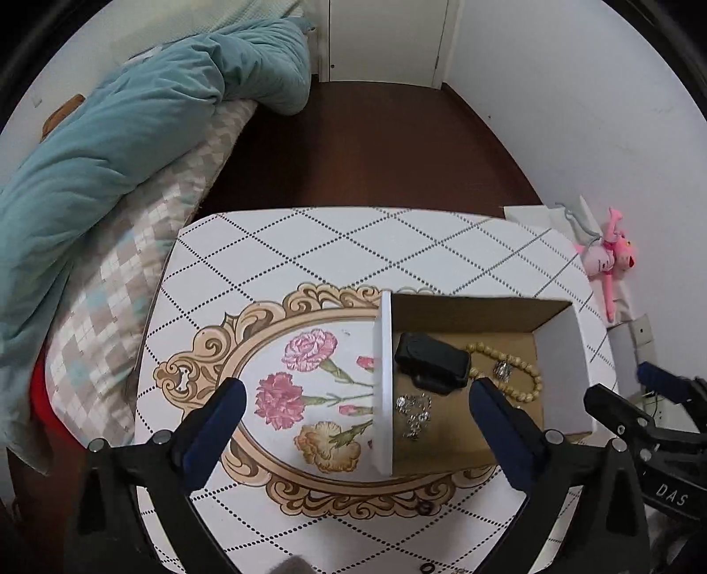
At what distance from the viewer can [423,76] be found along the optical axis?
148.1 centimetres

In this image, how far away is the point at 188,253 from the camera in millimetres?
271

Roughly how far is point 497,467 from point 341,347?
0.18m

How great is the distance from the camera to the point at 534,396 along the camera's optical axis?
210mm

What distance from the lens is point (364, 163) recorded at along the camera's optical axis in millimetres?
1030

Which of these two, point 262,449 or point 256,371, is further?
point 256,371

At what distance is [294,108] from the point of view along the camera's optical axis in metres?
0.80

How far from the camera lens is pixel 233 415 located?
0.304ft

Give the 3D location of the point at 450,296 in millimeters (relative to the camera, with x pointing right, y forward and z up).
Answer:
(66, 180, 2)

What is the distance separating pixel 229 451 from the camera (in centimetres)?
18.6

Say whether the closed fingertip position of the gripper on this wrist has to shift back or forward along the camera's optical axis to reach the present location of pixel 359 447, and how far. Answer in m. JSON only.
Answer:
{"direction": "forward", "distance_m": 0.066}

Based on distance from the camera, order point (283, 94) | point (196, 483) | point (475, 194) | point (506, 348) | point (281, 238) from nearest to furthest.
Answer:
point (196, 483), point (506, 348), point (281, 238), point (283, 94), point (475, 194)

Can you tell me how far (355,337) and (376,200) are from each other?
2.634 feet

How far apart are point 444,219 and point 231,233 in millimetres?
255

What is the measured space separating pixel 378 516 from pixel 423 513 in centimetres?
3.8

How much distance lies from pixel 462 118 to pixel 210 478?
76.48 inches

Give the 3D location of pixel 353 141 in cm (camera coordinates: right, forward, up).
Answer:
(-1.1, 110.5, 73.3)

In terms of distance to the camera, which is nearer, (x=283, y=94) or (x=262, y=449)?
(x=262, y=449)

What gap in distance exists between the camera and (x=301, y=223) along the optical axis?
293mm

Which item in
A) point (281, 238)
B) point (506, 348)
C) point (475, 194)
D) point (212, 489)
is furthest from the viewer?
point (475, 194)

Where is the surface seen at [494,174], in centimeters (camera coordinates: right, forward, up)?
(66.4, 107.6, 60.1)

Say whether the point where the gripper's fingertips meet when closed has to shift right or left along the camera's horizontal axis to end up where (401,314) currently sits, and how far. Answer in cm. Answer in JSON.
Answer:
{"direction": "right", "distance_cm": 3.5}

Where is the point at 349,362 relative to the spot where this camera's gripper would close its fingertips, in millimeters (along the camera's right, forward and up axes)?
(-6, 98, -19)

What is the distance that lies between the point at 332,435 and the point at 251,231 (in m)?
0.23

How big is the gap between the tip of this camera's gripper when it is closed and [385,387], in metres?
0.03

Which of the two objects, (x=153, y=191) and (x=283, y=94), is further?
(x=283, y=94)

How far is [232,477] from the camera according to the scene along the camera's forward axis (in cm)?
17.6
